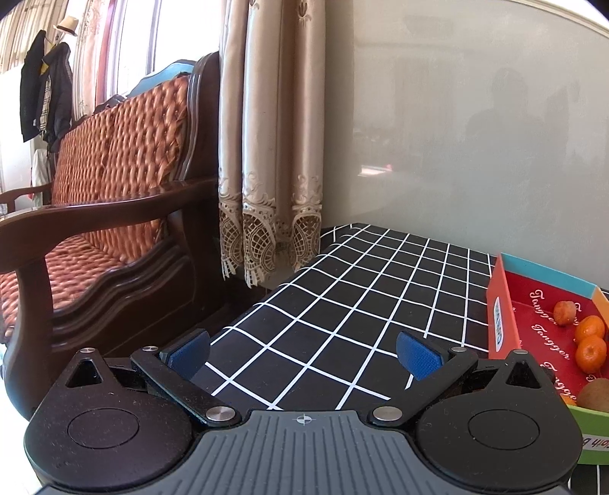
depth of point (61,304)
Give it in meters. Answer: 0.419 meters
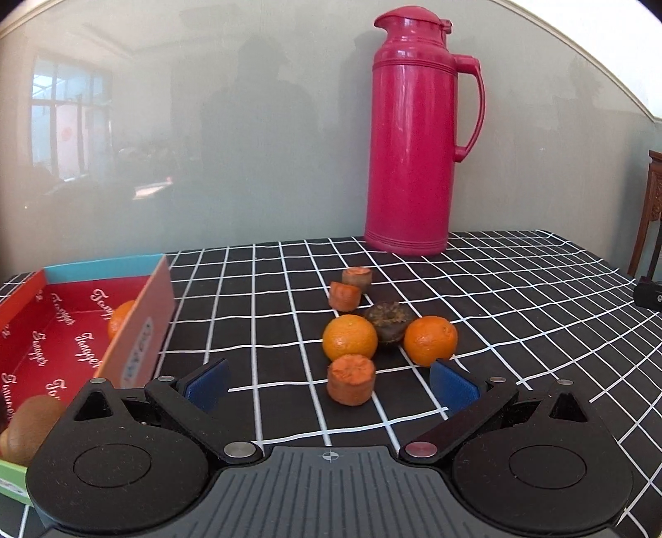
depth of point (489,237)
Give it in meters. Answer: 0.520 meters
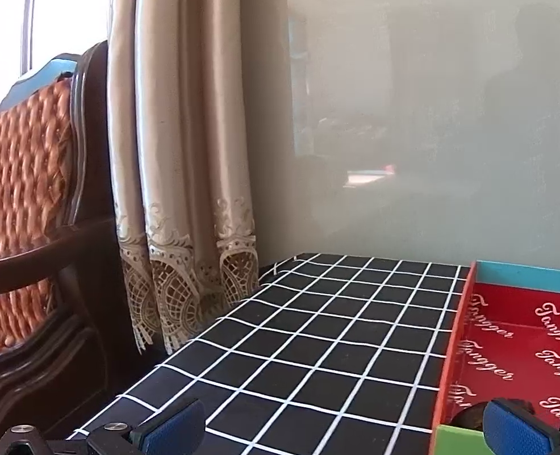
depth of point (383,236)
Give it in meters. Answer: 0.599 meters
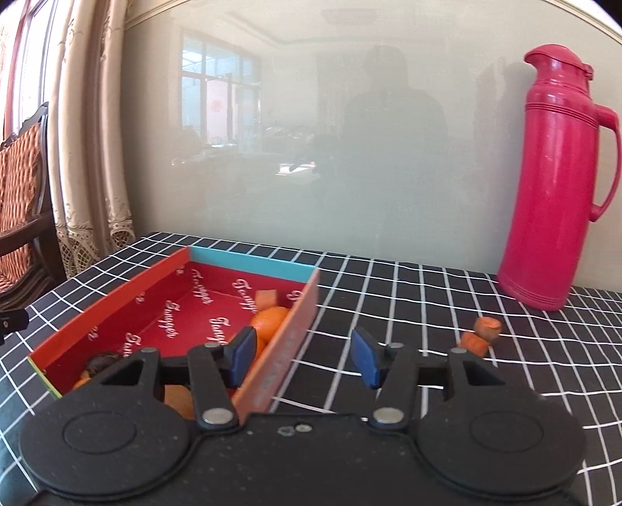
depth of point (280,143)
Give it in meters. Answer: 0.465 meters
